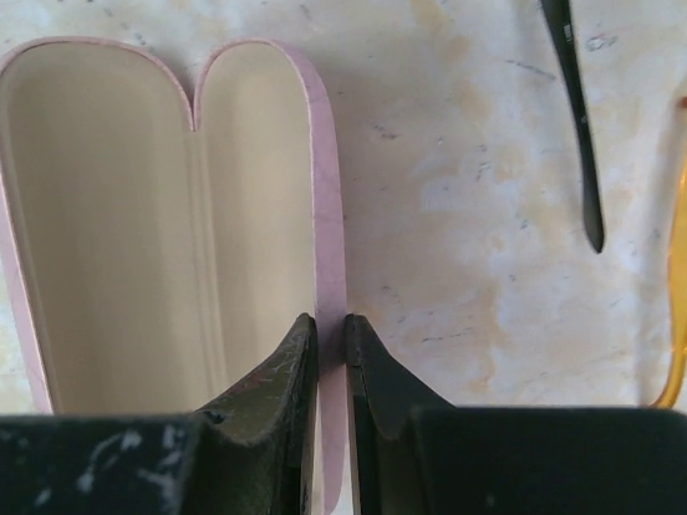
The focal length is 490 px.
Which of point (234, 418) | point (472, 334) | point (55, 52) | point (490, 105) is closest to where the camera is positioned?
point (234, 418)

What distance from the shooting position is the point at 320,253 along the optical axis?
0.423ft

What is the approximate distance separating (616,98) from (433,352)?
0.388ft

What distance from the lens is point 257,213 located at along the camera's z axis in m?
0.164

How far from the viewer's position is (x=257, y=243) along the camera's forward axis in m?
0.167

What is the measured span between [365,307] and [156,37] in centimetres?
12.0

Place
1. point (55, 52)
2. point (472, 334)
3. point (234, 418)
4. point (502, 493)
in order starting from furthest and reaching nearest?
point (472, 334) > point (55, 52) > point (234, 418) > point (502, 493)

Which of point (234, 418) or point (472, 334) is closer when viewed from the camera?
point (234, 418)

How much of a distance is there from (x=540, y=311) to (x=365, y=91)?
0.113 m

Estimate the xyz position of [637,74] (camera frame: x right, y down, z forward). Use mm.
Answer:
(106, -66, 172)

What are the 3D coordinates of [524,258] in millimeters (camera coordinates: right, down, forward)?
(71, 0, 191)

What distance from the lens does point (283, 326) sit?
0.172m

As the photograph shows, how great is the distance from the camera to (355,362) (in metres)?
0.105

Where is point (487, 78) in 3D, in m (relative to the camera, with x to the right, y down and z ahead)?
(0.050, -0.062, 0.170)

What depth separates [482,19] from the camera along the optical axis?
6.43 inches

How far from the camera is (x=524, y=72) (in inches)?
6.68

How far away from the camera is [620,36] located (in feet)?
0.551

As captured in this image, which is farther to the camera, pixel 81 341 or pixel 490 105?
pixel 490 105

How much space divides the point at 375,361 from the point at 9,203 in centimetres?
10.1

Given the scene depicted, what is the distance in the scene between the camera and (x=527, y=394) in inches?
8.32

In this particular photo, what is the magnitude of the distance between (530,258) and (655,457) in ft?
0.553

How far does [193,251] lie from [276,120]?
0.057m

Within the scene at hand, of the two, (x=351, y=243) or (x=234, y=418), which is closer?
(x=234, y=418)
